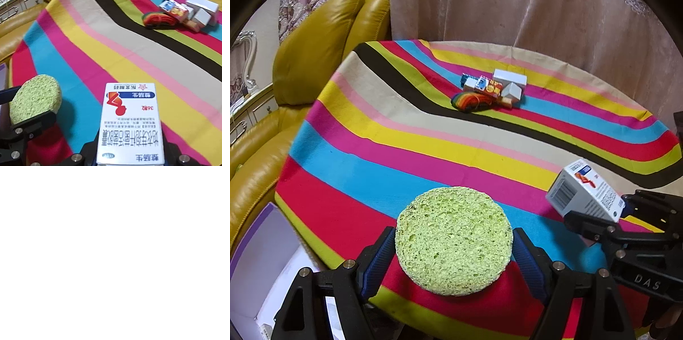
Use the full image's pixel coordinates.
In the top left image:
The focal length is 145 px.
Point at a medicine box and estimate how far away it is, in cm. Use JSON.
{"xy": [131, 123], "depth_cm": 9.7}
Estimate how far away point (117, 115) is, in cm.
10.1
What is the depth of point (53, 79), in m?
0.15
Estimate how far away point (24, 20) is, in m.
0.70
